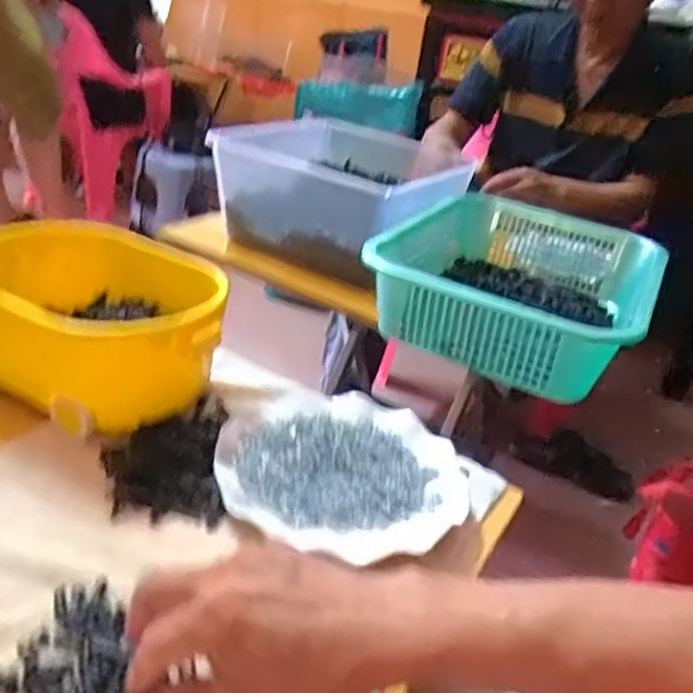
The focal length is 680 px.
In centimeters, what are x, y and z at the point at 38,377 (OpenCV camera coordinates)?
(-23.0, 2.3, 50.9)

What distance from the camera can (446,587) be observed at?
339 mm

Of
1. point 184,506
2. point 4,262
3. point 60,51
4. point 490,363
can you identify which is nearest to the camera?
point 184,506

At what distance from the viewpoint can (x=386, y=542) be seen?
45.3cm

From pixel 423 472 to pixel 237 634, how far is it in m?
0.256

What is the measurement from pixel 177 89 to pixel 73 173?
1.429 ft

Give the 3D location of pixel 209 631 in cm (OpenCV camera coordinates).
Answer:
(-6.0, 12.5, 29.8)

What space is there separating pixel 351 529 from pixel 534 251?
67.7 cm

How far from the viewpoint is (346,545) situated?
0.448 meters

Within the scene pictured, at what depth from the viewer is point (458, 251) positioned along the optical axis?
102.1 centimetres

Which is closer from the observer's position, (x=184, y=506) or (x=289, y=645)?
(x=289, y=645)

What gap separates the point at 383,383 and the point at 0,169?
1.424 m

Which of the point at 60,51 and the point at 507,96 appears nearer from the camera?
the point at 507,96

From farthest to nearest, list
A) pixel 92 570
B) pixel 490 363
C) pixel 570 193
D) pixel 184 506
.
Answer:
pixel 570 193, pixel 490 363, pixel 184 506, pixel 92 570

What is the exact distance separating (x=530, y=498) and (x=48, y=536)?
1251 mm

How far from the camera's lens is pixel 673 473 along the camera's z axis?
1.106 meters

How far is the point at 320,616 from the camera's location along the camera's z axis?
0.311m

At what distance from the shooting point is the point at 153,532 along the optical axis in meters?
0.453

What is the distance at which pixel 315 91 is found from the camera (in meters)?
1.858

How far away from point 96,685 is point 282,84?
2483 mm

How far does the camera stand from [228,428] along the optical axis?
0.537m

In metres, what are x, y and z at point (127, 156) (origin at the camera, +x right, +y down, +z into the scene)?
(-0.701, -0.609, 2.178)

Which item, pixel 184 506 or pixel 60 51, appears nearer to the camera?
pixel 184 506
